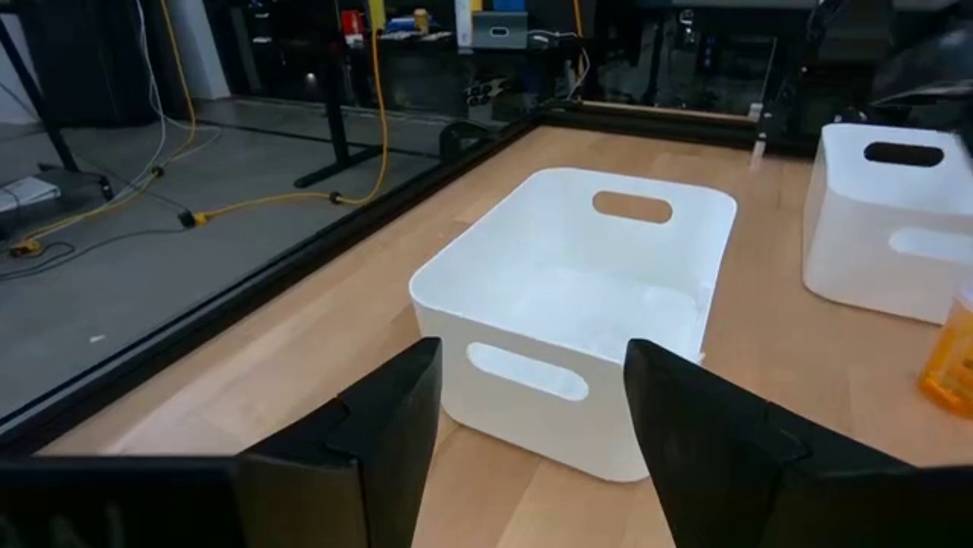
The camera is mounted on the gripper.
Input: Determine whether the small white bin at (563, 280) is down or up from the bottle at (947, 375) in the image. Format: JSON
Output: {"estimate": "up"}
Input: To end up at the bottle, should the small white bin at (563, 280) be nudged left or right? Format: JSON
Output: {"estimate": "right"}
